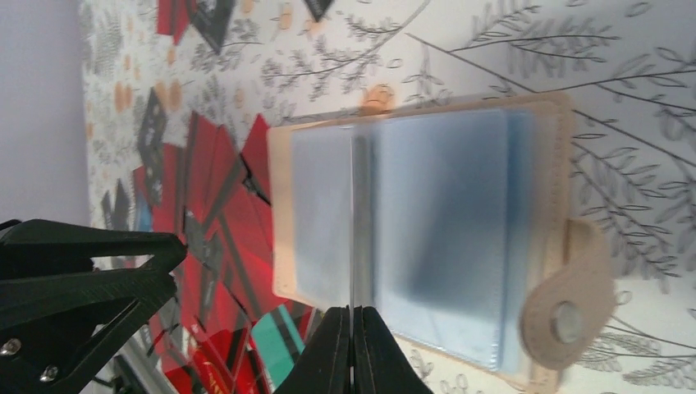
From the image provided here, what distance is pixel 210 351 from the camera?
0.31 m

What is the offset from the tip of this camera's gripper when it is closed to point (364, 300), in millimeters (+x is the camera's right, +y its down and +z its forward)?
(5, 14, 75)

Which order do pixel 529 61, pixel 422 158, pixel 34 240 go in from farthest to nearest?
1. pixel 34 240
2. pixel 422 158
3. pixel 529 61

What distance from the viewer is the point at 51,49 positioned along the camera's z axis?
0.58 meters

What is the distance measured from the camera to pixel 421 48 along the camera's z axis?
15.0cm

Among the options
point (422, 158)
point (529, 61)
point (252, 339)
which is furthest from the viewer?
point (252, 339)

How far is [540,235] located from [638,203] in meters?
0.03

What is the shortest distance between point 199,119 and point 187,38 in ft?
0.24

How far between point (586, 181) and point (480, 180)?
0.108 feet

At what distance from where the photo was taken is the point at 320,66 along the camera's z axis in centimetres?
19.4

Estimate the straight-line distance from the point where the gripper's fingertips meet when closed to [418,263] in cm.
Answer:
6.0

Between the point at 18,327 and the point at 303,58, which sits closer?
the point at 18,327

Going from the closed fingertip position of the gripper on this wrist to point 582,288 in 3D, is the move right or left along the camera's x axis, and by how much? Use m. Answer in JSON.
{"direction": "right", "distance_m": 0.059}

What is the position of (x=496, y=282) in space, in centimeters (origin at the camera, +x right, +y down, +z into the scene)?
(5.4, 3.0, 12.9)

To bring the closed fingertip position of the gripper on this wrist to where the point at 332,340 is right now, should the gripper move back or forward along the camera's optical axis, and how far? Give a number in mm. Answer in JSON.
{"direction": "back", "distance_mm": 23}

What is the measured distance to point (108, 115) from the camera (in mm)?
496

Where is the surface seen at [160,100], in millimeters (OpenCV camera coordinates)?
(-193, -102, 357)

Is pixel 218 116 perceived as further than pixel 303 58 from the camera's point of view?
Yes

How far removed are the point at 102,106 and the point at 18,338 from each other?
18.72 inches

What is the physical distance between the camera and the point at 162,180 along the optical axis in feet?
1.19

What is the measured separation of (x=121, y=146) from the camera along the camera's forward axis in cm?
46.6

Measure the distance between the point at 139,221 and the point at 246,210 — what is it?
253 millimetres

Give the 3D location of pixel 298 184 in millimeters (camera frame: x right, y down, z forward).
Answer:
(-29, -9, 199)

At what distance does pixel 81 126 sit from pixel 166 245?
59.9 centimetres

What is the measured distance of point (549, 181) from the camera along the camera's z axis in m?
0.12

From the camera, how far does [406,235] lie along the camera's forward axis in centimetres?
15.1
